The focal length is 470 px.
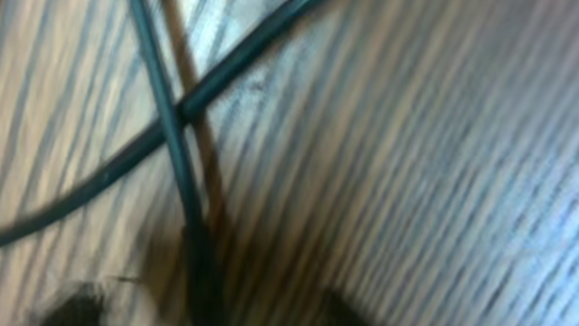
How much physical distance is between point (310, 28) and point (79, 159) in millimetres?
61

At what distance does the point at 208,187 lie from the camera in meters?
0.105

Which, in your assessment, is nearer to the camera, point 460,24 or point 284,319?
point 460,24

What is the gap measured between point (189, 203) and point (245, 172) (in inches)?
0.54

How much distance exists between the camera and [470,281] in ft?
0.341

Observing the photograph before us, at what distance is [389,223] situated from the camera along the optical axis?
103 millimetres

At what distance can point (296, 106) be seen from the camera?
3.87 inches

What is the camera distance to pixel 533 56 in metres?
0.091

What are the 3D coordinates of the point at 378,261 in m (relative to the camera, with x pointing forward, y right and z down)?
(0.105, 0.018, 0.021)

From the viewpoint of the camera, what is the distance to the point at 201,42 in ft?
0.317

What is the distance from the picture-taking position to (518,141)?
0.096 m

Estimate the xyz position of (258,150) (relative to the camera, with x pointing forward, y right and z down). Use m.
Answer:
(0.102, -0.007, -0.003)

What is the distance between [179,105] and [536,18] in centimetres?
6.9

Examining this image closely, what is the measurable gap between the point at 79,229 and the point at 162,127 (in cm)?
3.6

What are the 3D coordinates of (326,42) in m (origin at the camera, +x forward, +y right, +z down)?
(0.094, 0.007, -0.024)

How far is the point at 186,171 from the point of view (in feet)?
0.326

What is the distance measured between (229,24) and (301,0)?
0.052 feet

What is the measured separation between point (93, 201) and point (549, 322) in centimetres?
10.1

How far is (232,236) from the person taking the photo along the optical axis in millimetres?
107
